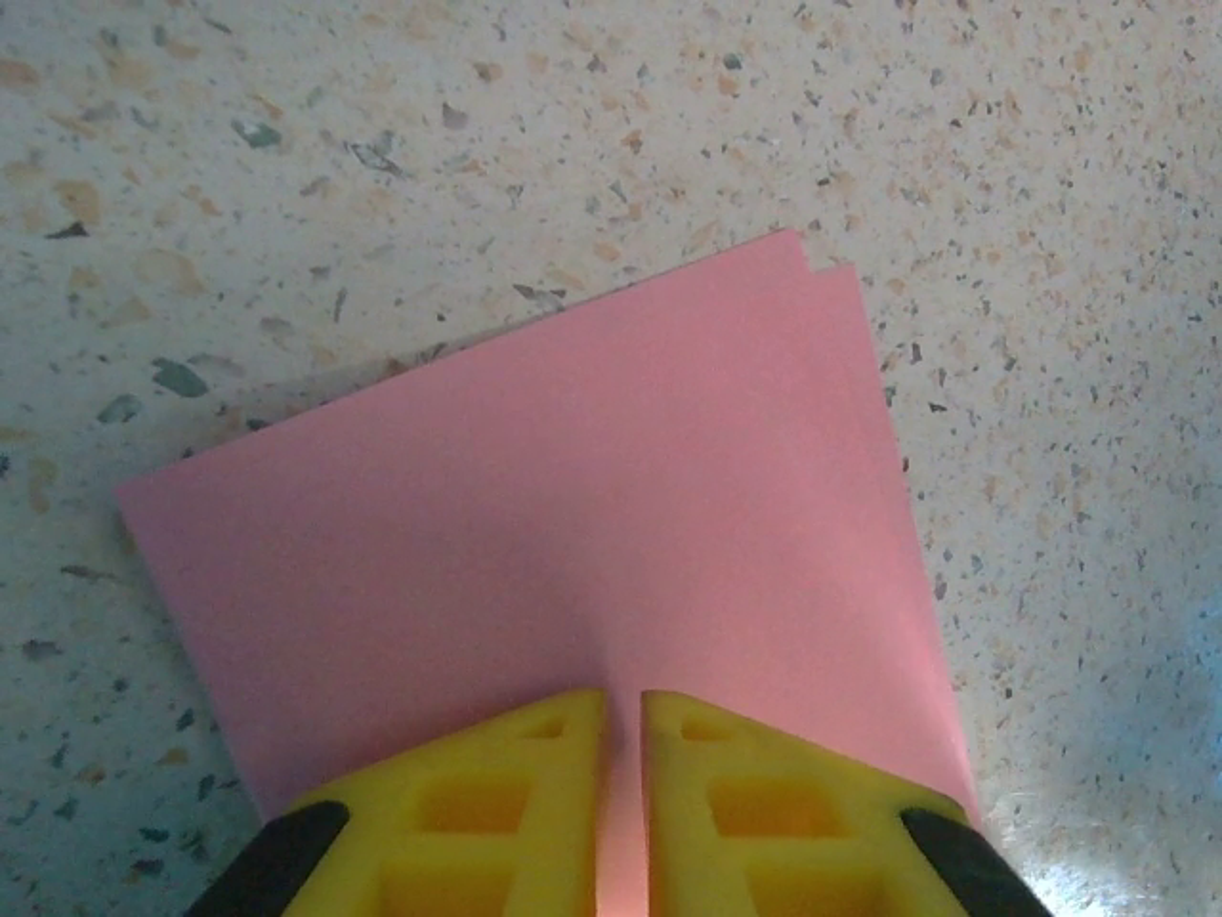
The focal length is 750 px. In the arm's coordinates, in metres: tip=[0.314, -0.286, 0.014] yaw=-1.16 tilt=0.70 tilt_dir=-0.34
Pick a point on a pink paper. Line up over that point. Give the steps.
Pink paper: pixel (634, 495)
Going straight down, the gripper lands at: (611, 725)
Gap right in the image ~ 0.003 m
Gap up in the image ~ 0.029 m
Image right, in the arm's axes = (cos(yaw), sin(yaw)) = (cos(-1.16), sin(-1.16)) = (0.399, -0.917)
Image up, in the arm's axes = (-sin(yaw), cos(yaw)) = (0.917, 0.399)
Move = gap right * image right + gap up * image up = 0.003 * (0.399, -0.917) + 0.029 * (0.917, 0.399) = (0.028, 0.009) m
Target = tip + move = (0.314, -0.286) + (0.028, 0.009) = (0.342, -0.277) m
Length of the move = sqrt(0.028**2 + 0.009**2) = 0.029 m
Lined up before the move (within 0.02 m)? 0.029 >= 0.02, so no
